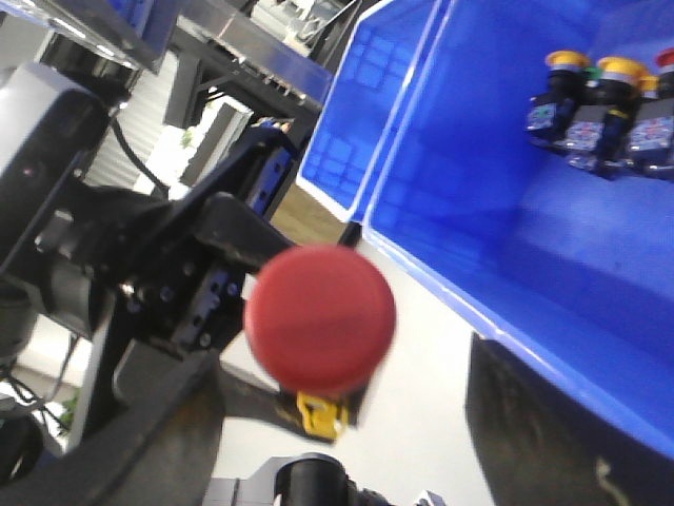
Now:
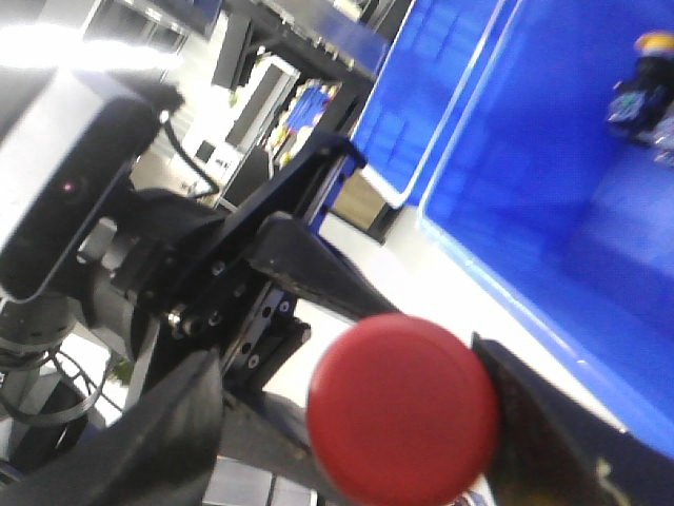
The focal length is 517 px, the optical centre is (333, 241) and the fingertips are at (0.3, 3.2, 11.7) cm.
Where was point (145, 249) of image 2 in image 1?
[99, 229]
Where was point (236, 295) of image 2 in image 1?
[186, 274]
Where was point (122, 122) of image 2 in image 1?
[75, 113]
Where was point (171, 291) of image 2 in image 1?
[124, 266]
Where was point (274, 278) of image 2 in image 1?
[218, 250]
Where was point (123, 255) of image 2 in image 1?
[78, 239]
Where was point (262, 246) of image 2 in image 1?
[206, 221]
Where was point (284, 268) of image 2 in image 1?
[226, 238]
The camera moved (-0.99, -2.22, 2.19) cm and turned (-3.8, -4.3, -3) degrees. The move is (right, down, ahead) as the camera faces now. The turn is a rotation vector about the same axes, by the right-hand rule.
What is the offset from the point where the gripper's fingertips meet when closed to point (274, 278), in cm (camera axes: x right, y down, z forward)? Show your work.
In image 1: (218, 250)
Lens distortion: small
Corrected for the turn = (218, 250) rotated by (3.8, 4.3, 3) degrees = (259, 211)
Shift in y = 211 − 278 = -67 px
Pixels from centre = 211 − 241 = -30 px
Depth = (focal length × move down − pixels from centre × move ahead) / shift = (517 × (-2.22) − (-30) × 2.19) / (-67) = (-1147.74 − (-65.7)) / (-67) = -1082.04 / (-67) = 16.1 cm
Right of the camera = (x − centre x) × depth / focal length = (274 − 333) × 16.1 / 517 = -1.8 cm
Down from the camera = (y − centre y) × depth / focal length = (278 − 241) × 16.1 / 517 = 1.2 cm
Offset = (right, down, depth) − fingertips = (-1.8, 1.2, 16.1) − (0.3, 3.2, 11.7) = (-2.1, -2.0, 4.4) cm
Is that point where the fingertips would close? no
